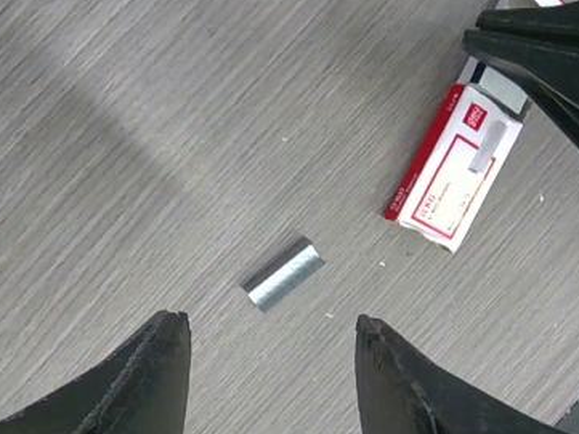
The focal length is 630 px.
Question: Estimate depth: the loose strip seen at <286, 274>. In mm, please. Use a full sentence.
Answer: The loose strip seen at <286, 274> sits 274 mm from the camera.

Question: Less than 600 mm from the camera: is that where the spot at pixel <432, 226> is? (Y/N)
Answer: Y

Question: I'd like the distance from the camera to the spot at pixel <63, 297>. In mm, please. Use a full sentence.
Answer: The distance between the lens and the spot at pixel <63, 297> is 242 mm.

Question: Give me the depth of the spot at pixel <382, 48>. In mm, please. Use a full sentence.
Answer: From the viewpoint of this photo, the spot at pixel <382, 48> is 269 mm away.

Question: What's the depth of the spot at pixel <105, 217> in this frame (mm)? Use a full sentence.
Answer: Relative to the camera, the spot at pixel <105, 217> sits at a depth of 241 mm.

